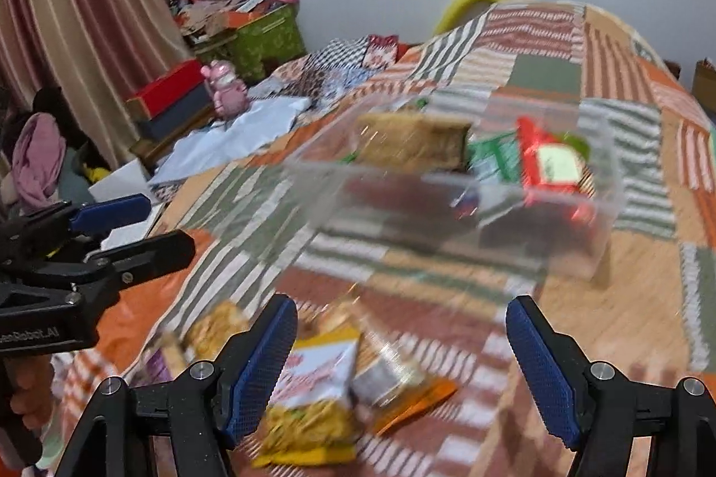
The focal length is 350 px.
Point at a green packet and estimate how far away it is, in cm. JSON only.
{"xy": [494, 158], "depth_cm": 25.4}
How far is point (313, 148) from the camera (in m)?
0.295
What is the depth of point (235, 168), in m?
0.433
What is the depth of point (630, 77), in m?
0.421
